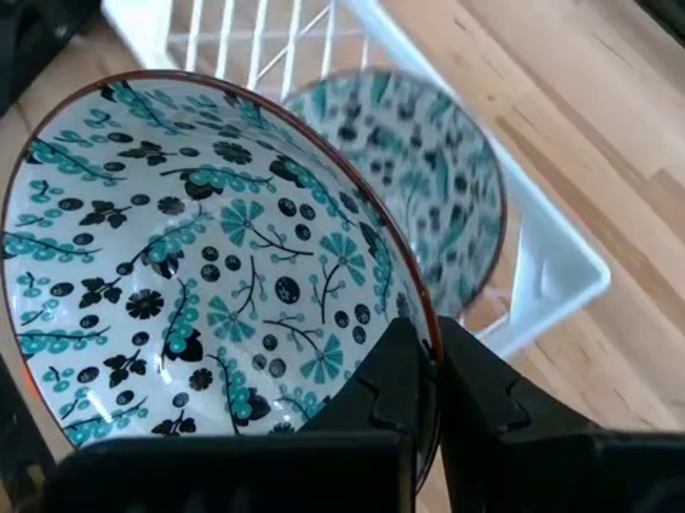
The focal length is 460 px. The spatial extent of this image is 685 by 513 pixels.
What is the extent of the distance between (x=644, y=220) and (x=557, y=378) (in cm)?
14.1

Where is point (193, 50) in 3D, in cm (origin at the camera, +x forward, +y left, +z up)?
(31.8, 9.9, 13.8)

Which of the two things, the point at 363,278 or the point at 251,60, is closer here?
the point at 363,278

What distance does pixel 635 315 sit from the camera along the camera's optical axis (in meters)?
0.336

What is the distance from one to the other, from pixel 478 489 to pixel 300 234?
94 mm

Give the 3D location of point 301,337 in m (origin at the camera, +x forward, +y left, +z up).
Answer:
(0.150, 0.013, -0.026)

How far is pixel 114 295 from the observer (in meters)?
0.153

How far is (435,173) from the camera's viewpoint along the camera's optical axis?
0.661ft

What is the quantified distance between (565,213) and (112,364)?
13.20 inches

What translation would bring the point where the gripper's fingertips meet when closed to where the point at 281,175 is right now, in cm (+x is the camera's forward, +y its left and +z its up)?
(2.6, 3.7, 4.2)

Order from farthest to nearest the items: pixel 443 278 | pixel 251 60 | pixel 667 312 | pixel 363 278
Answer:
1. pixel 667 312
2. pixel 251 60
3. pixel 443 278
4. pixel 363 278

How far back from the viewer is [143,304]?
157 millimetres

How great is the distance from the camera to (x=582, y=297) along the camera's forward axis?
0.212 meters

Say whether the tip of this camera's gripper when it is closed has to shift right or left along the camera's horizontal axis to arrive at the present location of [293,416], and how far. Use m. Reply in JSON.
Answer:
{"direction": "left", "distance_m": 0.035}

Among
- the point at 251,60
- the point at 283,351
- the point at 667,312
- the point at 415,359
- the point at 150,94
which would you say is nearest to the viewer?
the point at 415,359

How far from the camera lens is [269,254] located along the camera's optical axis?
15.1 centimetres

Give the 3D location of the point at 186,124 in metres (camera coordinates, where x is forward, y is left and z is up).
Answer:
(0.122, 0.040, 0.034)

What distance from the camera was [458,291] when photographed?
0.193 metres

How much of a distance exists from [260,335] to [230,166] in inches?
2.21

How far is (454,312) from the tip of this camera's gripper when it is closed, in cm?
8.8

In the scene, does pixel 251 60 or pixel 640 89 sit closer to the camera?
pixel 251 60

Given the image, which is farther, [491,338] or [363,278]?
[491,338]

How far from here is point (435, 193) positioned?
203 millimetres

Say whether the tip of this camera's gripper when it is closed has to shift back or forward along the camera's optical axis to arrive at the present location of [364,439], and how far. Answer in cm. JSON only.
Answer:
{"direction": "back", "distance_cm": 7.2}

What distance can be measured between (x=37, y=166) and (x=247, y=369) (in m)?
0.084

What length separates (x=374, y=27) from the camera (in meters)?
0.270

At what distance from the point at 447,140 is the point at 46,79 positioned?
1.902ft
